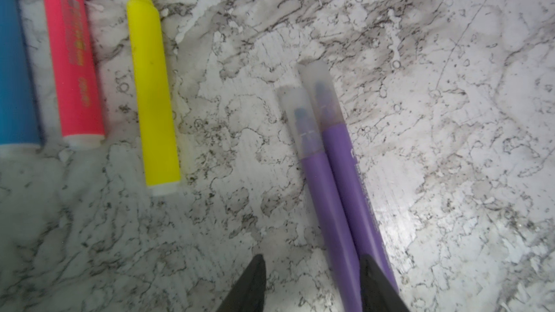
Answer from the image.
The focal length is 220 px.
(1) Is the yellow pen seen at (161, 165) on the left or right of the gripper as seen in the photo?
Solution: Left.
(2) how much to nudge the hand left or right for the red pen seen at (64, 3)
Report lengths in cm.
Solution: 13.0cm left.
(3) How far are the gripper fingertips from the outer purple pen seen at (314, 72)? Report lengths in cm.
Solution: 9.8cm.
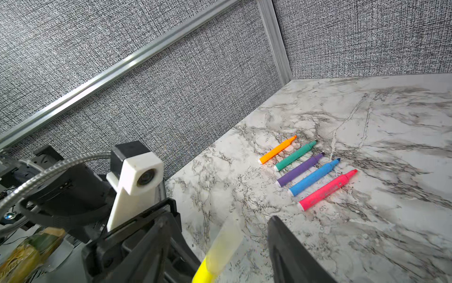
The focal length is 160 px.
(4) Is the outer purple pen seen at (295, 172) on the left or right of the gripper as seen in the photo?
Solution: Right.
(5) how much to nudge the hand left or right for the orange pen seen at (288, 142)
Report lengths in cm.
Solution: 17.8cm right.
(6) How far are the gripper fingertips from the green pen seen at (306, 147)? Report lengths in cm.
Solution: 34.7cm.
